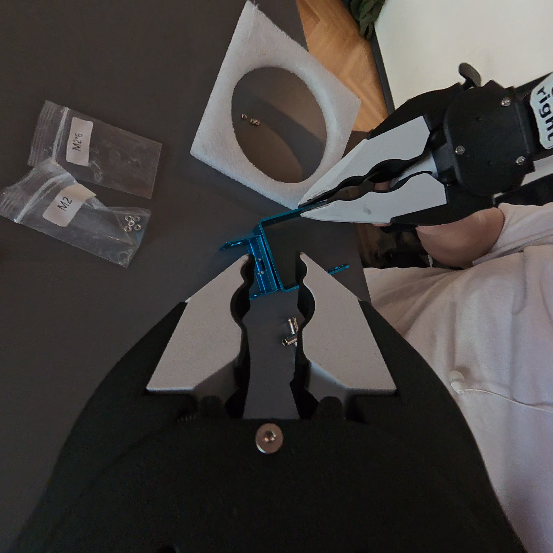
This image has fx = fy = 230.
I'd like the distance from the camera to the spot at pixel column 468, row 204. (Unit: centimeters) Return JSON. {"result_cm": 16.5}
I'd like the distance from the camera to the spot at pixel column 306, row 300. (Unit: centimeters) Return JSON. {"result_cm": 10.2}
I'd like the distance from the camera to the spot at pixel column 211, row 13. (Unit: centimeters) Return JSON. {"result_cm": 19.4}
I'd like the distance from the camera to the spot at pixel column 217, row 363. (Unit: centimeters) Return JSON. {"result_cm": 7.0}
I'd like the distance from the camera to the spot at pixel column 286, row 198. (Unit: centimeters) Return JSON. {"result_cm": 19.5}
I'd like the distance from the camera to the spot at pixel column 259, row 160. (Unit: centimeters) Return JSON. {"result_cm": 20.0}
